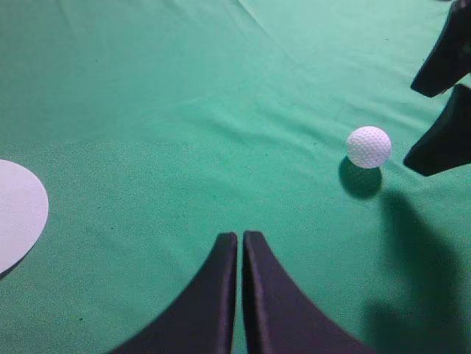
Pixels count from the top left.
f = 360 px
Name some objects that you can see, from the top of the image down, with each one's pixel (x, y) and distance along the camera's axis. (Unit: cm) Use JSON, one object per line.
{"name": "white golf ball", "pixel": [368, 147], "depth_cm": 32.0}
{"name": "white round plate", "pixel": [23, 199], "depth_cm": 30.9}

